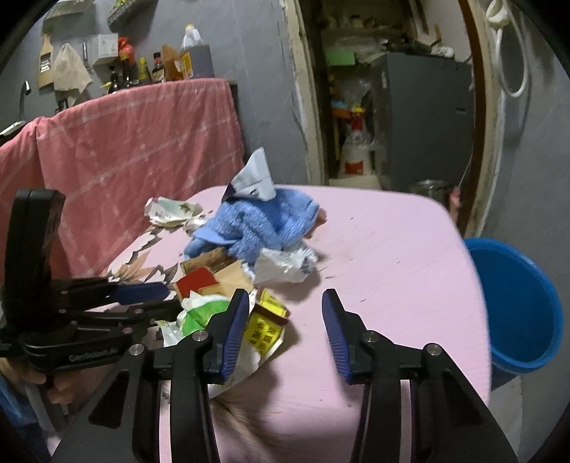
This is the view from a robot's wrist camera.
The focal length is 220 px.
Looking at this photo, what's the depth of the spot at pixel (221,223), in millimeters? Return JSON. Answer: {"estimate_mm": 207}
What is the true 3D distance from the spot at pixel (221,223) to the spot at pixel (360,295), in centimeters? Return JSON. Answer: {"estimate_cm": 14}
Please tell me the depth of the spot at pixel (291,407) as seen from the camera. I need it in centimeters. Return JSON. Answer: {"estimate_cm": 10}
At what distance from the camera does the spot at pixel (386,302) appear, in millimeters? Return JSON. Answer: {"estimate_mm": 157}
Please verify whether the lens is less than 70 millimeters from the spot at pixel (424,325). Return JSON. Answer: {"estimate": false}
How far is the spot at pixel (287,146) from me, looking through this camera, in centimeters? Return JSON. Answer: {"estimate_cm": 73}
